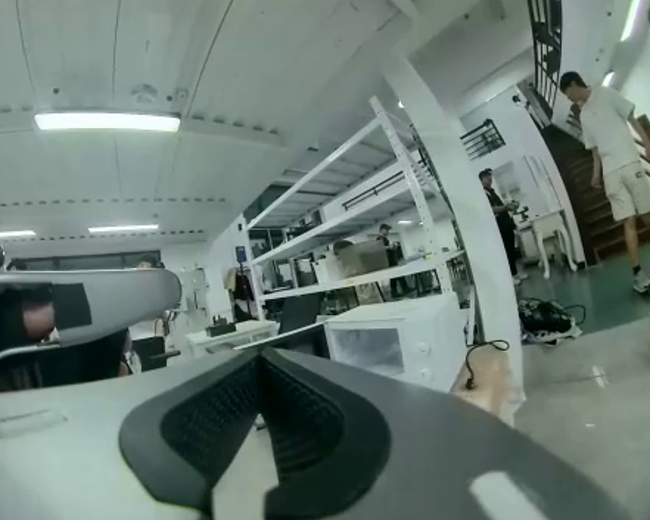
Could you figure out which of the point at (120,252) and the point at (314,198) is farther away?
the point at (120,252)
I want the depth gap: how far behind the point at (148,65) is the point at (304,204)?
4.1 ft
Is the point at (199,43) or is the point at (105,164) the farther one from the camera?
the point at (105,164)
how far is the point at (314,198) from the point at (199,43) in real life
5.4 ft
Depth reading at the point at (105,149)?
4.8 ft
Distance from the point at (120,252) to the point at (304,204)?
14.7 ft
What is the distance between the point at (148,65) and the point at (105,164), measured point to point?
4.9 ft
